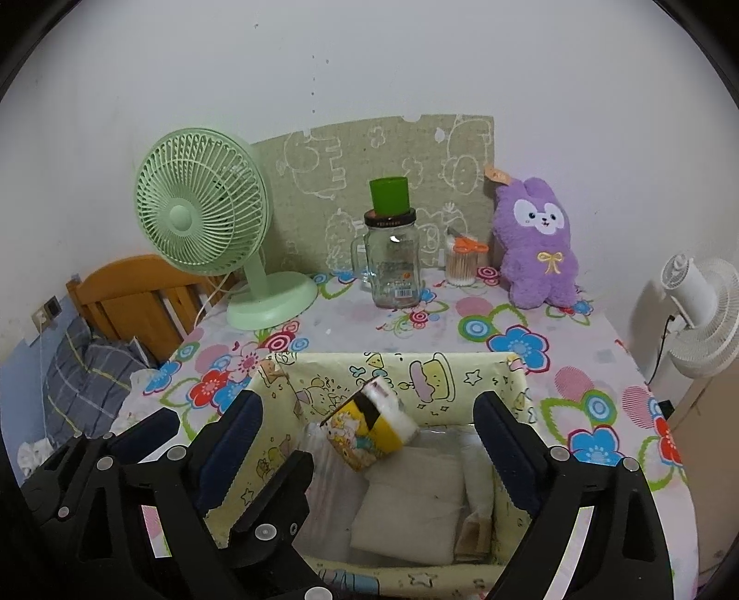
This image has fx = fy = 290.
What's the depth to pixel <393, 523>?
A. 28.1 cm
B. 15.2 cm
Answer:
B.
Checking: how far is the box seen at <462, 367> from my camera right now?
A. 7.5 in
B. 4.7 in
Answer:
A.
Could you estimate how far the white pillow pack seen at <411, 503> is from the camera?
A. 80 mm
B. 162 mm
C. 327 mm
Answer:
B.
